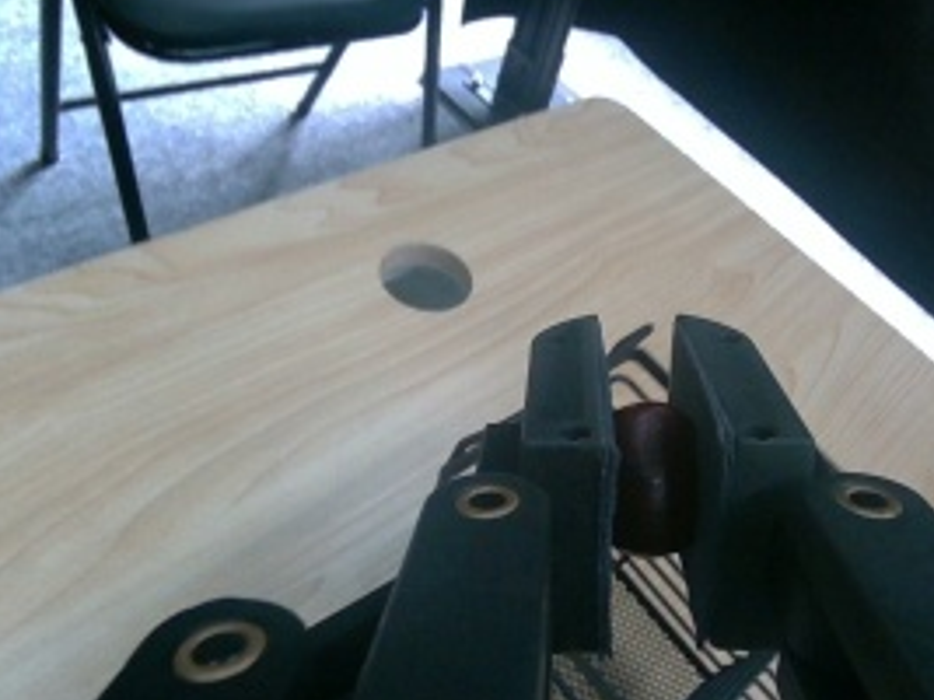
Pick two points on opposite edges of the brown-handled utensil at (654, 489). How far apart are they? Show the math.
Real span ≈ 1.8 cm
Endpoints: (654, 404), (654, 554)
Span in pixels = 554 − 404 = 150 px
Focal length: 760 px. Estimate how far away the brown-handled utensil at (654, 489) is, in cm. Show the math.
Depth = focal length × real span / span in pixels = 760 × 1.8 / 150 = 9.1 cm
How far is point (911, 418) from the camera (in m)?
0.460
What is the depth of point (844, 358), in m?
0.474
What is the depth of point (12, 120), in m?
1.170
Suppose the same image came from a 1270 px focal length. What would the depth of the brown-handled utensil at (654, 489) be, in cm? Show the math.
Depth = focal length × real span / span in pixels = 1270 × 1.8 / 150 = 15.2 cm
